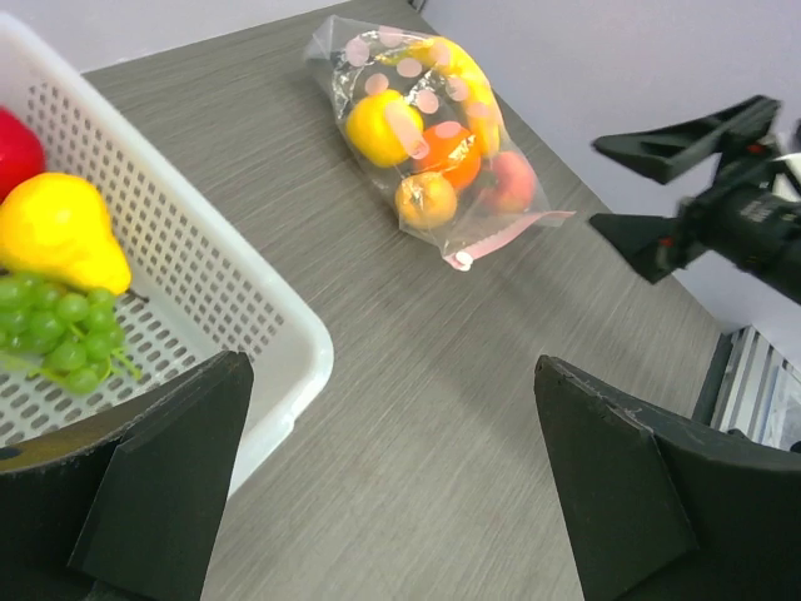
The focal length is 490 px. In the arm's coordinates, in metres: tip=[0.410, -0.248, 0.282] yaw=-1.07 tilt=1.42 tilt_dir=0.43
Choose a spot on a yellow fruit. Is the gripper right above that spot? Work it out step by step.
Yellow fruit: pixel (56, 231)
Where the gripper would land: (256, 495)
Offset right in the image ≈ -0.154 m
Offset up in the image ≈ 0.137 m
Image right, in the arm's axes = (cos(yaw), sin(yaw)) = (cos(-1.07), sin(-1.07)) = (0.480, -0.877)
Image up, in the arm's axes = (-sin(yaw), cos(yaw)) = (0.877, 0.480)
Move = offset right * image right + offset up * image up = -0.154 * (0.480, -0.877) + 0.137 * (0.877, 0.480) = (0.046, 0.201) m
Goal = tip + move = (0.410, -0.248) + (0.046, 0.201) = (0.456, -0.047) m
Distance to move = sqrt(0.046^2 + 0.201^2) = 0.206 m
Lined up (within 0.02 m)? 0.206 >= 0.02, so no
